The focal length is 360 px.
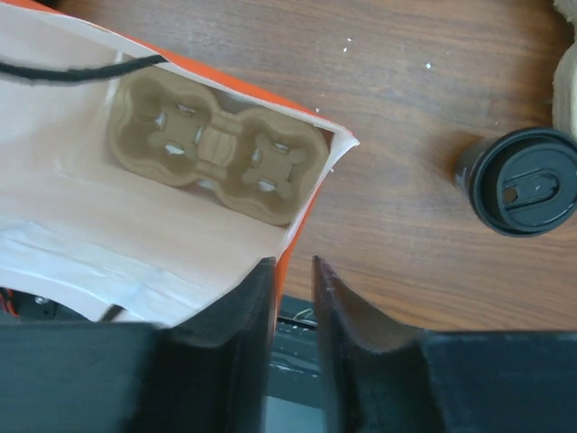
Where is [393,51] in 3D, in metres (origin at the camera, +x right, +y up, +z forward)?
(0.097, 0.170, 0.351)

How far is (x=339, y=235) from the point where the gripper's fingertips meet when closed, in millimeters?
265

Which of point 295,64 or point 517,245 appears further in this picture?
point 517,245

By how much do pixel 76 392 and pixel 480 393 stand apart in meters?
0.035

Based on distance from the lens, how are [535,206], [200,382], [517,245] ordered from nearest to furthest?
[200,382] → [535,206] → [517,245]

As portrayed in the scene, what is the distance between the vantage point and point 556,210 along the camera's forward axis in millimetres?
278

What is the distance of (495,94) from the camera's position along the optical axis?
35.4cm

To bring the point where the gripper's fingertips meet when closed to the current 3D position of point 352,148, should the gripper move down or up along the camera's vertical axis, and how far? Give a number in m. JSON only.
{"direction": "up", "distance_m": 0.097}

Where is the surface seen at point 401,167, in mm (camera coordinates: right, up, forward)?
(114, 59, 382)

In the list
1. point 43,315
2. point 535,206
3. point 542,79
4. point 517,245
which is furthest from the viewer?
point 43,315

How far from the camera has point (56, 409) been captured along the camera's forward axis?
1.17 inches

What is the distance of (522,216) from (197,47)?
0.344 m

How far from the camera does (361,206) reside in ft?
1.305

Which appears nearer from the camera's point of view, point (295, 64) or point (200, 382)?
point (200, 382)

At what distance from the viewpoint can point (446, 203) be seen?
15.31 inches

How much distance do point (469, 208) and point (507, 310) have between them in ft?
0.453

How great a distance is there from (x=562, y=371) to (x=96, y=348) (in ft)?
0.141

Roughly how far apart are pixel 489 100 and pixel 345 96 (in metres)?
0.145

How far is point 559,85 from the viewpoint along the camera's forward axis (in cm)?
30.5

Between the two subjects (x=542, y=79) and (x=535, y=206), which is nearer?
(x=535, y=206)

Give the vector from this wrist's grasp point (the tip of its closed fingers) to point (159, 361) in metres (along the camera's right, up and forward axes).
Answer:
(-0.011, 0.005, -0.117)

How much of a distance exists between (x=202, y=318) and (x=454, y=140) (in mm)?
360

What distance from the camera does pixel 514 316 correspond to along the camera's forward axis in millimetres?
420

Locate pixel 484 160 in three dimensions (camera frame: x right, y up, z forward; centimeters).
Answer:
(15.2, 5.0, 28.3)

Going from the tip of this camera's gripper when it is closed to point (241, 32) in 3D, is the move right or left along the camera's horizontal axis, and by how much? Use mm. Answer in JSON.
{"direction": "left", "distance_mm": 54}

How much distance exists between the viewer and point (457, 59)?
0.348 m

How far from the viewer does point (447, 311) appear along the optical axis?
0.425 m
